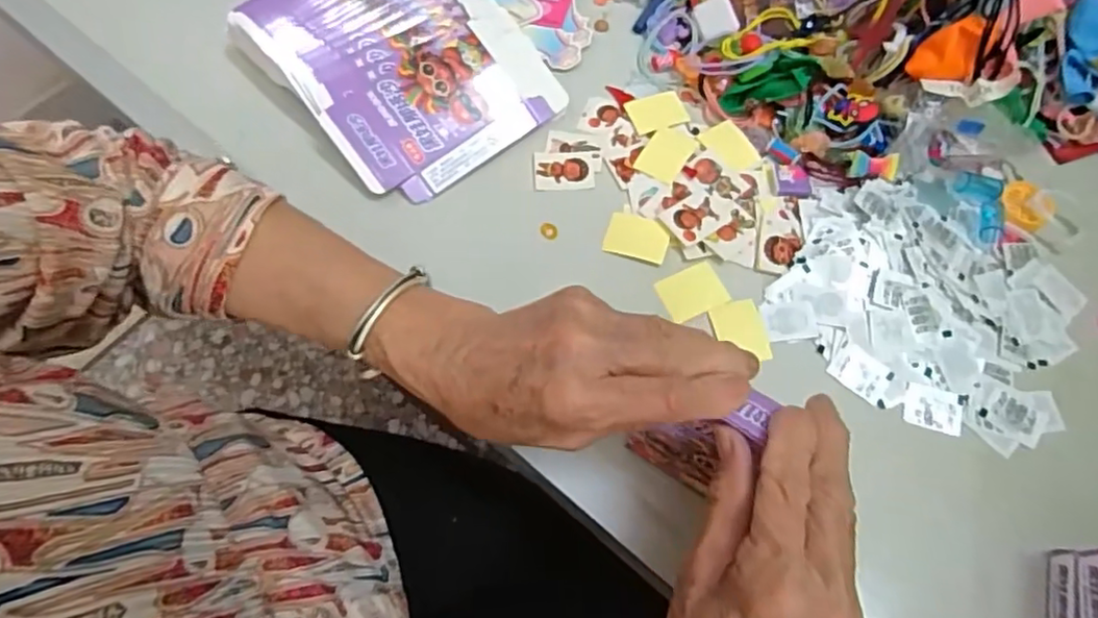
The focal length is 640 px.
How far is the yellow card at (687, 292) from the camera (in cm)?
40.2
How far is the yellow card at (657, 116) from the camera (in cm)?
45.4
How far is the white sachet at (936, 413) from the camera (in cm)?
37.0
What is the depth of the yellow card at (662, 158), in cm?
43.8
